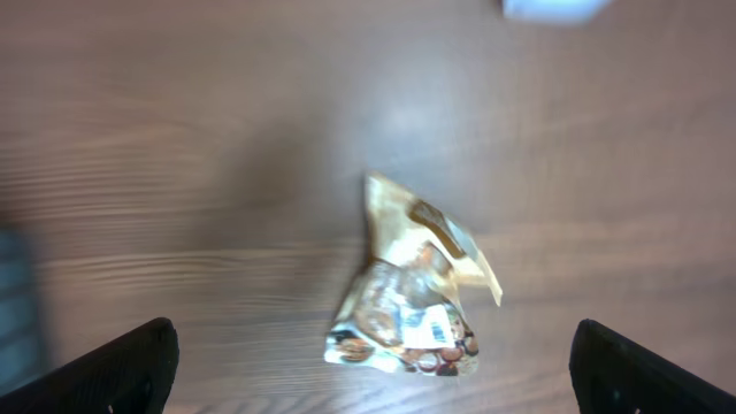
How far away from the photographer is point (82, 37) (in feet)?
1.10

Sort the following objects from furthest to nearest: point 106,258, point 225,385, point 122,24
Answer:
point 225,385, point 106,258, point 122,24

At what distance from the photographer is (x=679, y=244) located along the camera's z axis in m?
0.39

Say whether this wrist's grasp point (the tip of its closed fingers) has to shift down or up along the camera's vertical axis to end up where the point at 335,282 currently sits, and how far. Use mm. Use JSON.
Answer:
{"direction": "down", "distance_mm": 40}

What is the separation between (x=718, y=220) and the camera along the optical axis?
393 mm

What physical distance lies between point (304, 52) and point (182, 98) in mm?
121

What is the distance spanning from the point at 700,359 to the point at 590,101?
31.5 centimetres

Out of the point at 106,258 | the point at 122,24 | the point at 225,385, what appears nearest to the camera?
the point at 122,24

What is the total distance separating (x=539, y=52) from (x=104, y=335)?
512mm

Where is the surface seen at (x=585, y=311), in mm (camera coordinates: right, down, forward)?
(231, 110, 396)

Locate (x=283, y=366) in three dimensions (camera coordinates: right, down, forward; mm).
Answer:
(-89, 163, 383)

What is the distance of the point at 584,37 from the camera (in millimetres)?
362

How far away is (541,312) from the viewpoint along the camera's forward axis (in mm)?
393

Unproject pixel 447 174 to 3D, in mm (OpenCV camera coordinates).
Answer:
(77, -34, 370)

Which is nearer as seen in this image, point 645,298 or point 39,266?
point 39,266

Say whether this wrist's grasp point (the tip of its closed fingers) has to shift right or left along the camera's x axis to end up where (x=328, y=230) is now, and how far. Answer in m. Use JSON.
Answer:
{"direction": "left", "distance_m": 0.040}

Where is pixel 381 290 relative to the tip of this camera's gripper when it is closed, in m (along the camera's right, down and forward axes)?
(0.012, 0.042, 0.249)

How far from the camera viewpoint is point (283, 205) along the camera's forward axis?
363 millimetres

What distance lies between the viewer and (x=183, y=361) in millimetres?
90

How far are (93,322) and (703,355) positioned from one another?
0.65 m

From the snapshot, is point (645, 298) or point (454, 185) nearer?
point (454, 185)

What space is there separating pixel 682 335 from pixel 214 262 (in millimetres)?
506

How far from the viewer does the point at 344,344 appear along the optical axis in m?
0.36

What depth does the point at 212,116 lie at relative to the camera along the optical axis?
35.0 cm

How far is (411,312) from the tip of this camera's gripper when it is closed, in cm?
25.9

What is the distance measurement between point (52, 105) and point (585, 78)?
19.99 inches
